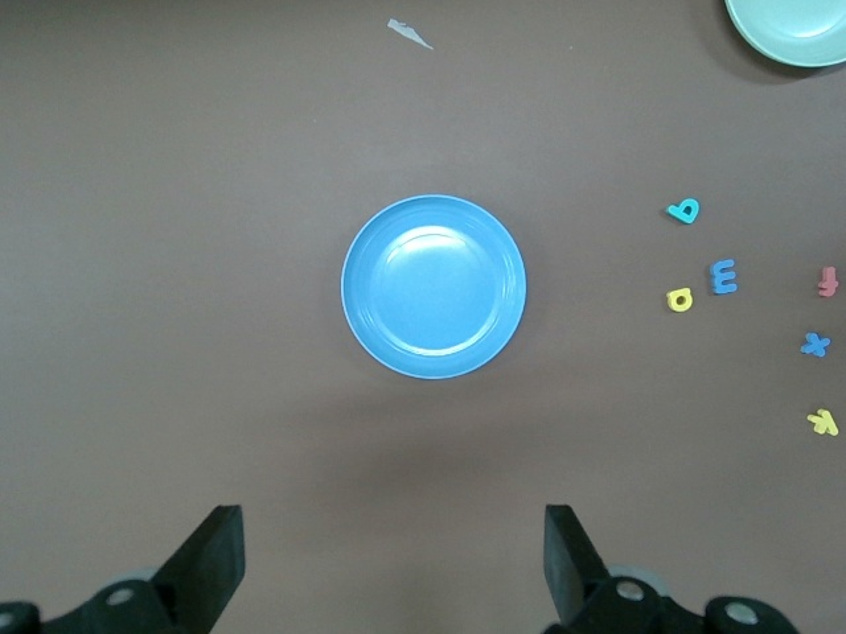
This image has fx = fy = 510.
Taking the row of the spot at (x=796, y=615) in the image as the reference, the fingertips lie above it.
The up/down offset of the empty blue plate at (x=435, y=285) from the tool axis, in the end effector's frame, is 7 cm up.
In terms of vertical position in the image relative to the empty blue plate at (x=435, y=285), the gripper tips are further down.
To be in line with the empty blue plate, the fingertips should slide 2 cm right.
